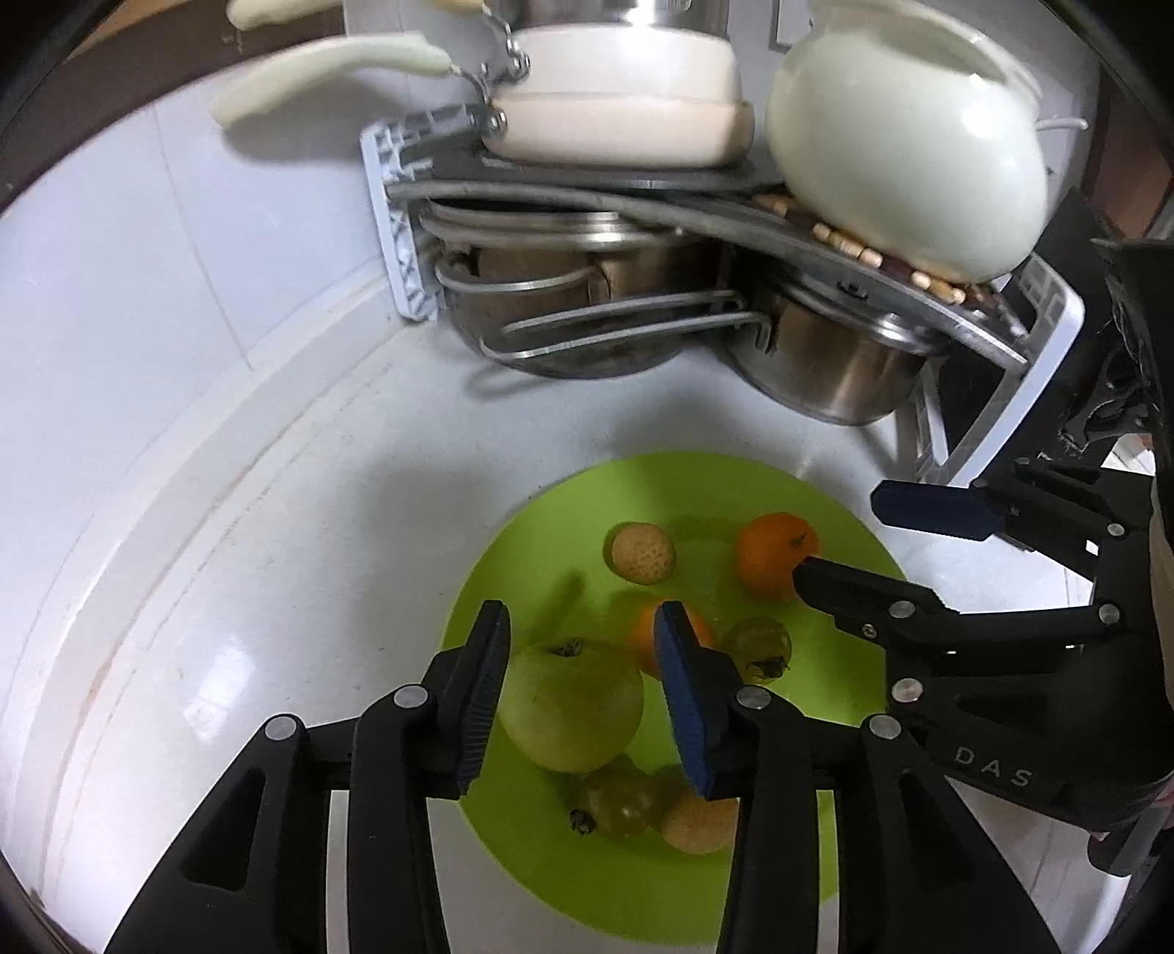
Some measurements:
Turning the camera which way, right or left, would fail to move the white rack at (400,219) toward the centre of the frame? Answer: Right
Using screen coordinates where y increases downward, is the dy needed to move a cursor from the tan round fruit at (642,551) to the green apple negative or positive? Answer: Positive
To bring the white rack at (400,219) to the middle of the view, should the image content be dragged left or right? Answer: Right
